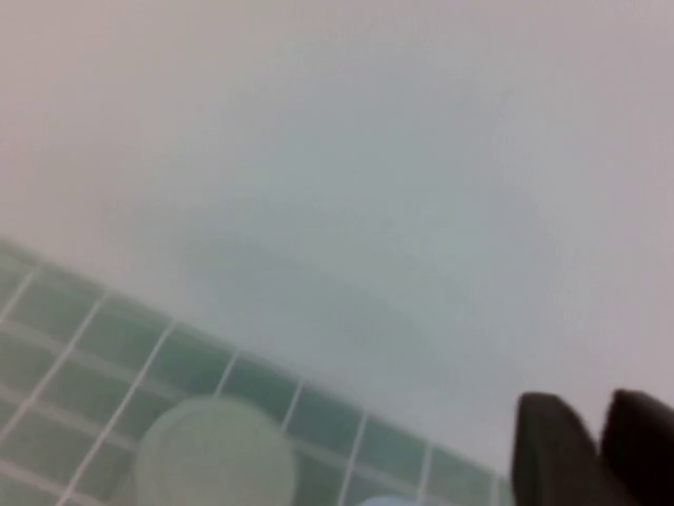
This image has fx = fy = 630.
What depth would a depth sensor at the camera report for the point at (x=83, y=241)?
39.8 centimeters
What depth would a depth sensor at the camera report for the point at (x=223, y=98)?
30.0 centimeters
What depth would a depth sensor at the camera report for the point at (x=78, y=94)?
31.9 centimeters
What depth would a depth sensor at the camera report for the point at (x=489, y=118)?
26.6 centimeters
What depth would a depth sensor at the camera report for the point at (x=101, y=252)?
40.1 centimeters
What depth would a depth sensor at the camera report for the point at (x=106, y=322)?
41.9 centimeters
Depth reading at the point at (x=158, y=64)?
29.8 centimeters
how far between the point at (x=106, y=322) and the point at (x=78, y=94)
15.9 centimeters
